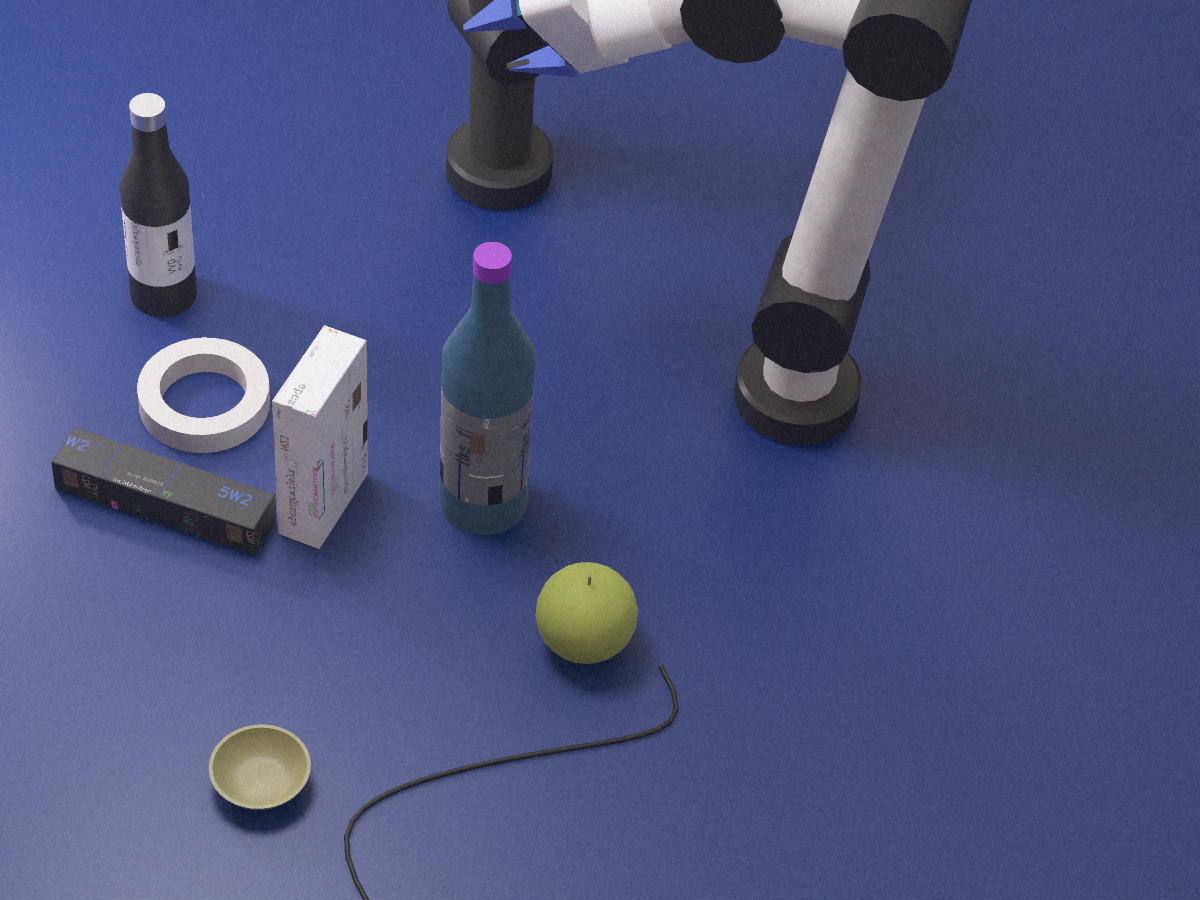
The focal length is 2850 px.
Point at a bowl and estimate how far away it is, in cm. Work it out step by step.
Position in the image: (259, 767)
Endpoints: (209, 767), (310, 767)
Apparent size = 310 − 209 = 101 px
Real size ≈ 7.9 cm
Depth = focal length × real size ÷ apparent size = 2850 × 7.9 ÷ 101 = 222.9 cm
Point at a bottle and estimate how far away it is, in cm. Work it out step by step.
Position in the image: (156, 216)
Endpoints: (122, 207), (189, 202)
Apparent size = √((189 − 122)² + (207 − 202)²) = 67 px
Real size ≈ 5.8 cm
Depth = focal length × real size ÷ apparent size = 2850 × 5.8 ÷ 67 = 246.7 cm
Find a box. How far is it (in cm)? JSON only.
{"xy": [321, 436], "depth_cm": 231.6}
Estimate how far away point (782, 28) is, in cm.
223.9
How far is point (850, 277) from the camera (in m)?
2.394
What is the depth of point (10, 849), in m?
2.204
